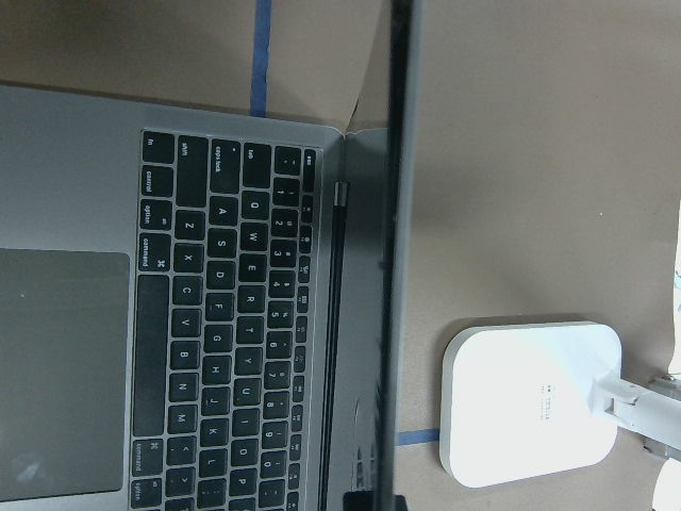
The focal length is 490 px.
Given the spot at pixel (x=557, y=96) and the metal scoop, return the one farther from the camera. Not found
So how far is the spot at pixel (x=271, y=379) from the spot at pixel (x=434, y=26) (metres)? 0.267
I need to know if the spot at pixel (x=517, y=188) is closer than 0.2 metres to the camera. No
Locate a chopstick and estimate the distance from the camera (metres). No chopstick visible
